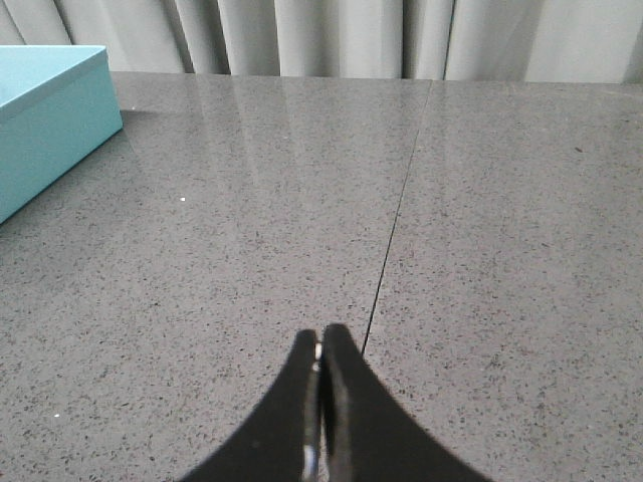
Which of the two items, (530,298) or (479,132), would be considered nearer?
(530,298)

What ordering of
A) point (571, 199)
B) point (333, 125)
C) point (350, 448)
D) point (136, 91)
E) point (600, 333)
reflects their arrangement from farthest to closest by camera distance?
point (136, 91) → point (333, 125) → point (571, 199) → point (600, 333) → point (350, 448)

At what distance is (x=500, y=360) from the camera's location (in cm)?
31.5

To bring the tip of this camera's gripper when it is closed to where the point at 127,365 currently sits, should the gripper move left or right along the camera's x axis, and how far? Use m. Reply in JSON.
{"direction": "left", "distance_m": 0.132}

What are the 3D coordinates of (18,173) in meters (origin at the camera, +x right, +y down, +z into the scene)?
(-0.296, -0.055, 0.494)

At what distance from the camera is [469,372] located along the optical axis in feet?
1.020

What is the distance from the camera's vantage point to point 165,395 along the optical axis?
31.5 centimetres

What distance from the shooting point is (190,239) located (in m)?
0.445

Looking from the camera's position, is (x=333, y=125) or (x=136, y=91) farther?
(x=136, y=91)

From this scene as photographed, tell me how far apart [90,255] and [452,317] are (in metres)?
0.310

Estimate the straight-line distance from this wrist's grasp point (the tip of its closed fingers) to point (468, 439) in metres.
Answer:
0.198

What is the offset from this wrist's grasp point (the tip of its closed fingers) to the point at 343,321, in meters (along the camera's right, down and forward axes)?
(0.015, 0.034, 0.236)

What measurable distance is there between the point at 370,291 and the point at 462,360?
8.6cm

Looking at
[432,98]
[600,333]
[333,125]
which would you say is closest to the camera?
[600,333]

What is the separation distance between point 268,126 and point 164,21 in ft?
0.978

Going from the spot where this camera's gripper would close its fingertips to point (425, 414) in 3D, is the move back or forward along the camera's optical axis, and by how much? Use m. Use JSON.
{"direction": "forward", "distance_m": 0.173}

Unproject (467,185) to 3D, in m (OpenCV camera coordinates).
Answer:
(0.145, -0.043, 0.481)

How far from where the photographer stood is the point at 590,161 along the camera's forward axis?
0.498 m

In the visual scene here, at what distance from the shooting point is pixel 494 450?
270mm

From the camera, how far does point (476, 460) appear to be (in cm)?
26.6

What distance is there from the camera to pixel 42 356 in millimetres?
347

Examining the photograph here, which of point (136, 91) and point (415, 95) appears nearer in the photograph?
point (415, 95)

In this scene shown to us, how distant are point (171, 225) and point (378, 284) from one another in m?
0.208

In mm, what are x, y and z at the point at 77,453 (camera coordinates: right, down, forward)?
(-139, 129, 287)

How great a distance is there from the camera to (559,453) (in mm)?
266

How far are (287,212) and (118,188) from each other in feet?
0.639

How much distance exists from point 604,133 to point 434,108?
190 millimetres
